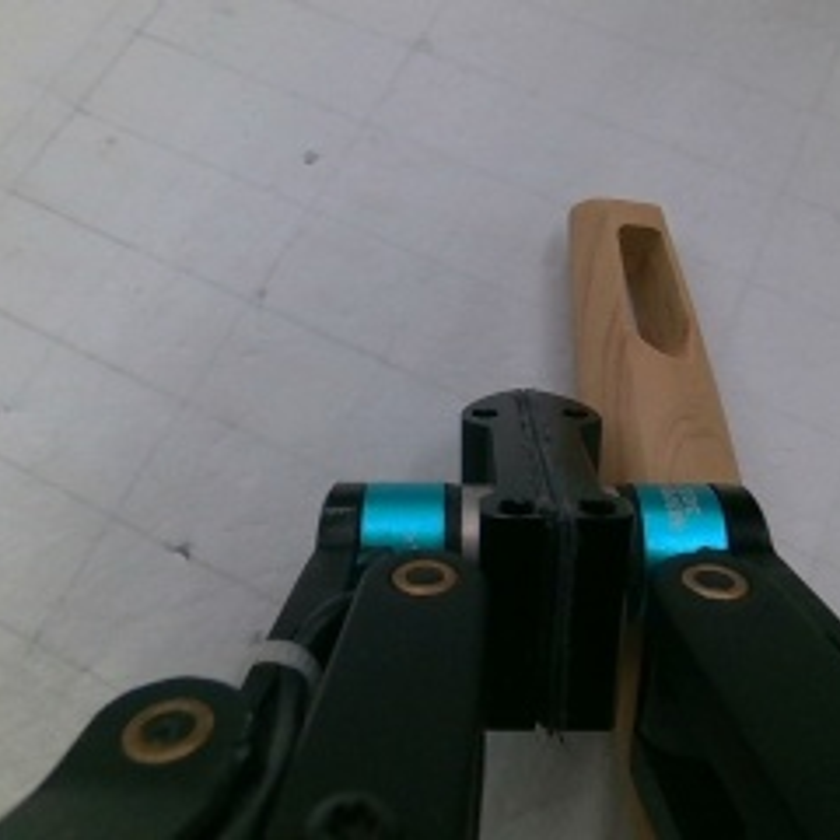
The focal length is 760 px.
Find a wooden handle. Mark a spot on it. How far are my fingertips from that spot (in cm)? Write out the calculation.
Where the fingertips would meet: pixel (516, 470), depth ≈ 11.4 cm
Wooden handle: pixel (645, 372), depth ≈ 9.3 cm
Ahead = object depth - fingertip depth = 9.3 - 11.4 = -2.1 cm
Right of the fingertips ≈ 1.4 cm
Down from the fingertips ≈ -1.3 cm
Distance = √(ahead² + right² + down²) = √((-2.1)² + 1.4² + (-1.3)²) = 2.8 cm
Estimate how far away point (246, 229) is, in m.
0.127
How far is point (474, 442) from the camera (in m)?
0.090
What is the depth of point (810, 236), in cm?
12.8
